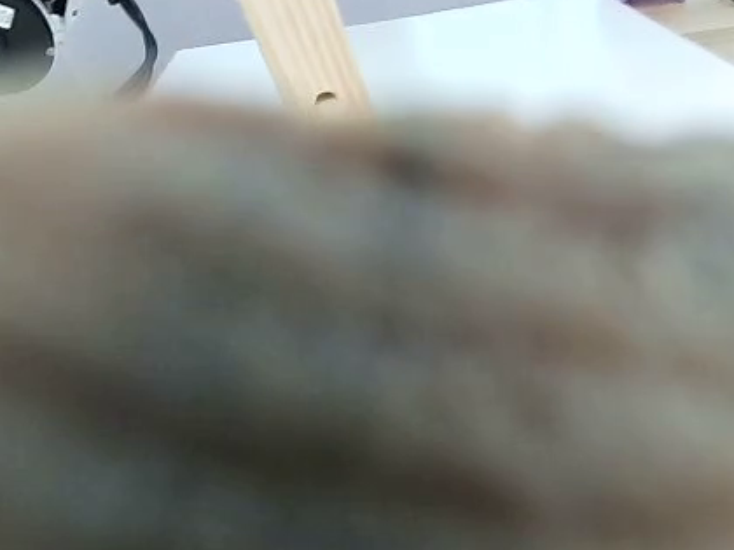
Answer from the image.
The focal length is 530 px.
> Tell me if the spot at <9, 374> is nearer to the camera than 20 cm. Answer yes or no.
yes
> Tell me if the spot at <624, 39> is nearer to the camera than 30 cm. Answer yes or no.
no
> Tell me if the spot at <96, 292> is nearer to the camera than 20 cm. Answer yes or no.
yes
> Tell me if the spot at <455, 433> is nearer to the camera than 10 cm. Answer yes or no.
yes
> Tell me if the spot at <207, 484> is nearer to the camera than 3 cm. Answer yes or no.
no
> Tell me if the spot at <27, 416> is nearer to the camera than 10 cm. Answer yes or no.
yes
